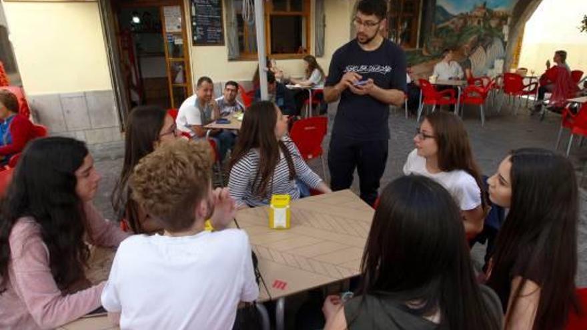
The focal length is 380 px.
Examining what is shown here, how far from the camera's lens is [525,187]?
1.35 meters

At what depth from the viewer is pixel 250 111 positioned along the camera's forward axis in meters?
2.37

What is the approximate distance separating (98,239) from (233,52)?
20.0 ft

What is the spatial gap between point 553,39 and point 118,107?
1536 cm

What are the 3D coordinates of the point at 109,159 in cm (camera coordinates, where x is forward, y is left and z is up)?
(565, 274, 9)

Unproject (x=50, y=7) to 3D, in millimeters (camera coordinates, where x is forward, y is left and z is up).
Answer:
(5523, 3529, 2295)

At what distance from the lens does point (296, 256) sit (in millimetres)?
1681

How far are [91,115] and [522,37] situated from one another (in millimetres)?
15027

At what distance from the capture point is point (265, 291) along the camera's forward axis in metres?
1.46

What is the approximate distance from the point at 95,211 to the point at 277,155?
1044 mm

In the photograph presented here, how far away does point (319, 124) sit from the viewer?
3.99 m

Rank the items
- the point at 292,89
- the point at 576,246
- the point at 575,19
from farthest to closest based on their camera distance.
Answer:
the point at 575,19 > the point at 292,89 > the point at 576,246

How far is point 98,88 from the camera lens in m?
6.11

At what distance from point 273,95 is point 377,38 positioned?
404 cm

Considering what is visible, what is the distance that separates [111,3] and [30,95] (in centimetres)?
198

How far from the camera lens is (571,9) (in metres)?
13.5

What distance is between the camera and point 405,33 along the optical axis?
9.98m

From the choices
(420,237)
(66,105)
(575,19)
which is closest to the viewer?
(420,237)

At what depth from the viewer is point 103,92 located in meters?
6.14

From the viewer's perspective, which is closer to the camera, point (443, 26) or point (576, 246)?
point (576, 246)

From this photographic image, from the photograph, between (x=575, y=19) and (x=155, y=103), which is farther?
(x=575, y=19)

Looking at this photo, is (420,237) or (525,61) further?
(525,61)

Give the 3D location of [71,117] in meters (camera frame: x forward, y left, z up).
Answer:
(6.10, 3.55, 0.77)
